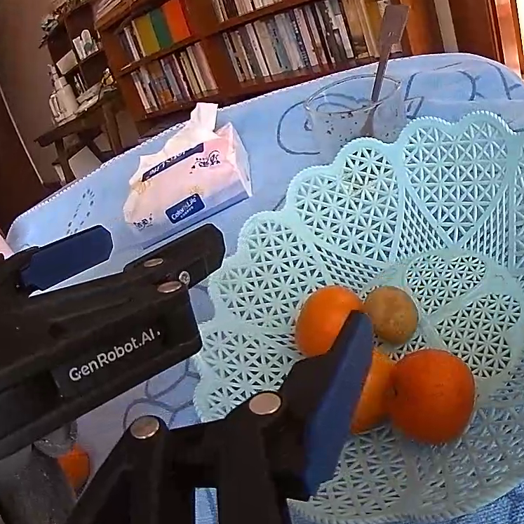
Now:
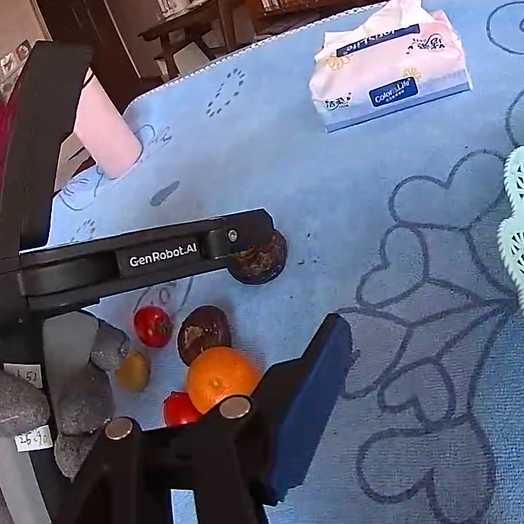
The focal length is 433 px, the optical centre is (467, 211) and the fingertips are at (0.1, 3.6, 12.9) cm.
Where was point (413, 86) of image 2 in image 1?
[199, 201]
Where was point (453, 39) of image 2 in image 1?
[228, 154]
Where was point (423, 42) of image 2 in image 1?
[204, 160]
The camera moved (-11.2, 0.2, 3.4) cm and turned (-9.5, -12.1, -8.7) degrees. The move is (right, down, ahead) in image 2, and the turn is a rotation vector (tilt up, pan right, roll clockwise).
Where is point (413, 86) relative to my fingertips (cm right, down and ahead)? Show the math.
In image 1: (199, 201)
Lens distortion: too large to triangulate
Depth: about 32.8 cm
Right of the camera: about -4.2 cm
Down from the camera: about -9.8 cm
From the fingertips = (right, down, depth) - fingertips = (-4.2, -9.8, 32.8) - (0.1, 3.6, 12.9) = (-4.3, -13.4, 19.9) cm
Between the fingers? no
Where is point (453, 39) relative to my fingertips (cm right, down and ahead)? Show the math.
In image 1: (228, 154)
Lens distortion: too large to triangulate
Depth: about 32.6 cm
Right of the camera: about -1.1 cm
Down from the camera: about -13.7 cm
From the fingertips = (right, down, depth) - fingertips = (-1.1, -13.7, 32.6) - (0.1, 3.6, 12.9) = (-1.2, -17.3, 19.7) cm
Between the fingers? no
